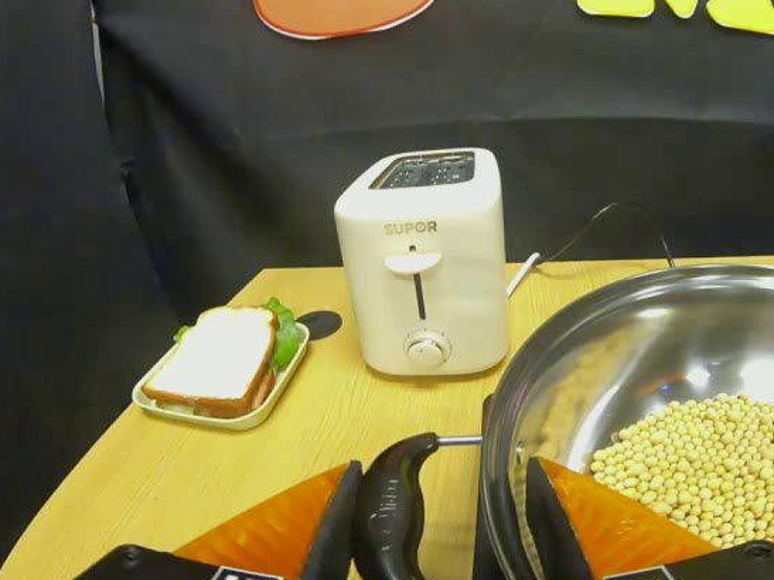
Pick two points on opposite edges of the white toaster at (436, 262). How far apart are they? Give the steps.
Actual size ≈ 12.9 cm
Endpoints: (345, 269), (505, 258)
Apparent size = √((505 − 345)² + (269 − 258)²) = 160 px
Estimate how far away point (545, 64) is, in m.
0.559
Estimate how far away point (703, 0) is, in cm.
48.2
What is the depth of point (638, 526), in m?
0.087
